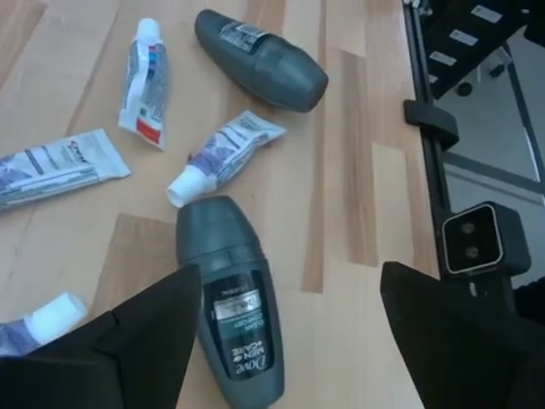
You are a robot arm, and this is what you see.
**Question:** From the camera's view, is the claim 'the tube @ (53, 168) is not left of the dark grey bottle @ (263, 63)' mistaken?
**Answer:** Yes

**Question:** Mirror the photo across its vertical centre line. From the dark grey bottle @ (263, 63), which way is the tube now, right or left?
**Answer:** Right

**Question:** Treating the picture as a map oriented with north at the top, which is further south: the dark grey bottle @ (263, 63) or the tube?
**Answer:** The tube

